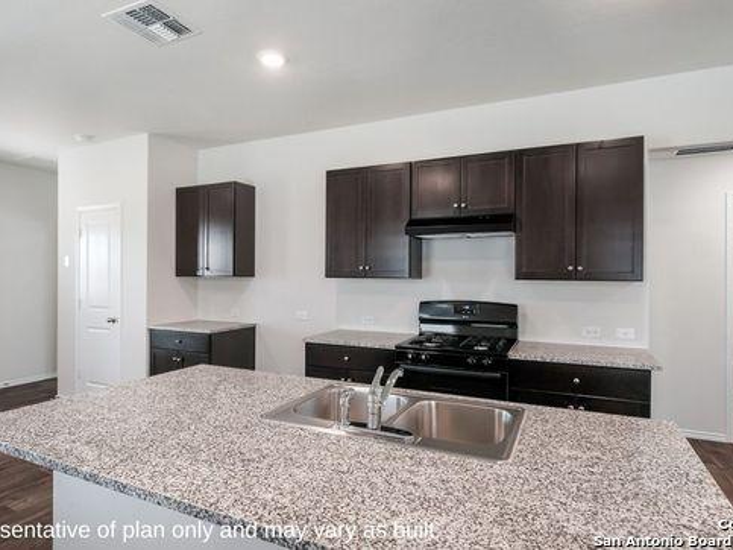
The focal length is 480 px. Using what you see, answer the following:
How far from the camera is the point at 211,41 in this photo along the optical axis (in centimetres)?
267

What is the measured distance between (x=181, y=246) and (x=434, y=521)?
4.20 meters

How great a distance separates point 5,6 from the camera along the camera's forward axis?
2.30m

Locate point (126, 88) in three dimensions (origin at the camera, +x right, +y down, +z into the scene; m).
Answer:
(-1.70, -1.32, 3.34)

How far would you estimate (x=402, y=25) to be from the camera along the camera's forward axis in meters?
2.52

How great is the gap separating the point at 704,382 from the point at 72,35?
16.8ft

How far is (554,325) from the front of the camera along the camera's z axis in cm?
354

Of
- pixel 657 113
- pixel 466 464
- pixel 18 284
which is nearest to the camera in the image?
pixel 466 464

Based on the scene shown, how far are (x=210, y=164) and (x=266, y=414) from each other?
381cm

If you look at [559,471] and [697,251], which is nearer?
[559,471]

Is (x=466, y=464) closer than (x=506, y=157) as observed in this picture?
Yes

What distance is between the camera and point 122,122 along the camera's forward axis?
161 inches

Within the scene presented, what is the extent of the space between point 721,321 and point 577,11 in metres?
2.95

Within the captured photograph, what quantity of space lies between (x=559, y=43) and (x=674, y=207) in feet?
6.84

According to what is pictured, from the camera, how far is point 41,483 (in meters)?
3.05

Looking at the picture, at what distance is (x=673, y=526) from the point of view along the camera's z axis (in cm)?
101

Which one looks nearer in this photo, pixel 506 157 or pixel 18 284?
pixel 506 157

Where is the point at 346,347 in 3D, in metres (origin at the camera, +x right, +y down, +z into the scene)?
(-0.15, 0.54, 3.60)

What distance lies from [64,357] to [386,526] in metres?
5.16

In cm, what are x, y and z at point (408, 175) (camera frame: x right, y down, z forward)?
(32, -75, 365)

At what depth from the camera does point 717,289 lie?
3.98m

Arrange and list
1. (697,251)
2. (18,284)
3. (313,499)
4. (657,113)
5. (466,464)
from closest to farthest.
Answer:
(313,499)
(466,464)
(657,113)
(697,251)
(18,284)

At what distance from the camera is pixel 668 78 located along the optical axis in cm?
324
